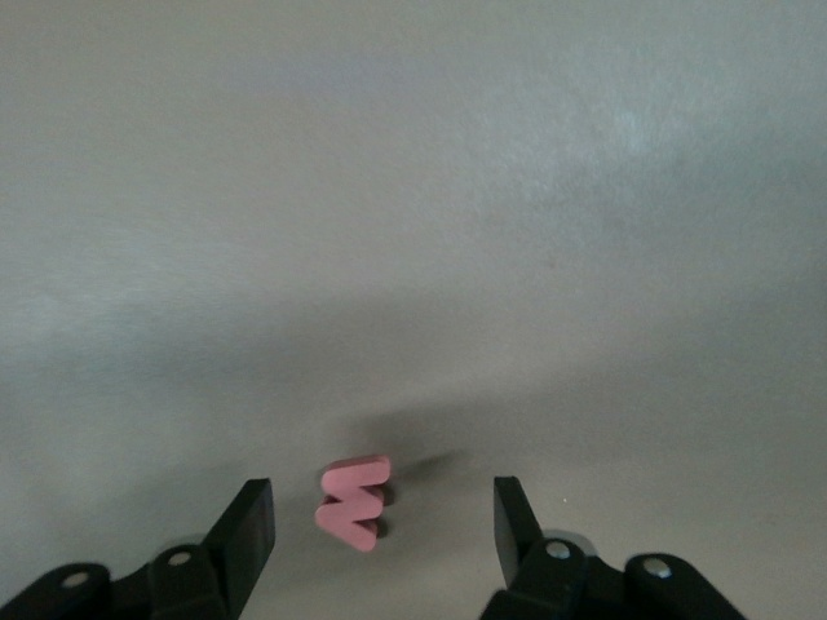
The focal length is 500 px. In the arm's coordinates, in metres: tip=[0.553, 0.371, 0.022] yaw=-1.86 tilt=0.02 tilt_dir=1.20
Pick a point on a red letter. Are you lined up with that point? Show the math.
Red letter: at (353, 503)
Where the gripper would land: (387, 465)
Error right in the picture ~ -0.013 m
Error up in the picture ~ -0.015 m
Picture right, in the arm's axes = (cos(yaw), sin(yaw)) = (cos(-1.86), sin(-1.86)) = (-0.285, -0.958)
Picture up, in the arm's axes = (-sin(yaw), cos(yaw)) = (0.958, -0.285)
Move = error right * picture right + error up * picture up = -0.013 * (-0.285, -0.958) + (-0.015) * (0.958, -0.285) = (-0.011, 0.017) m
Target = tip + move = (0.553, 0.371) + (-0.011, 0.017) = (0.542, 0.388) m
Distance to move = sqrt((-0.011)**2 + 0.017**2) = 0.02025 m
Lined up (within 0.02 m)? 0.02025 >= 0.02, so no
